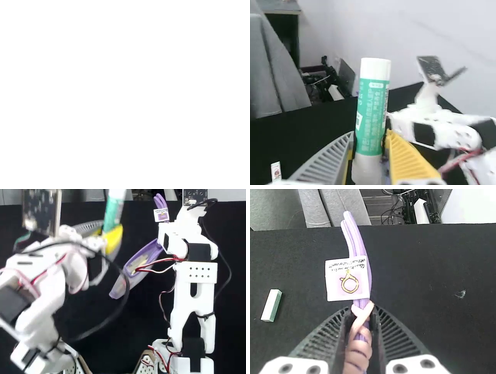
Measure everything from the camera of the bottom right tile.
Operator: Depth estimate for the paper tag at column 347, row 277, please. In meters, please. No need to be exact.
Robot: 0.13 m
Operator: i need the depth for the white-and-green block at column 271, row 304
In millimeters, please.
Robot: 333 mm
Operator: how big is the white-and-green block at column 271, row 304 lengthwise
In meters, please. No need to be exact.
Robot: 0.06 m
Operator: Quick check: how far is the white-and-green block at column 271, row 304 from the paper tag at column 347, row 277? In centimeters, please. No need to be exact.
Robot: 27 cm
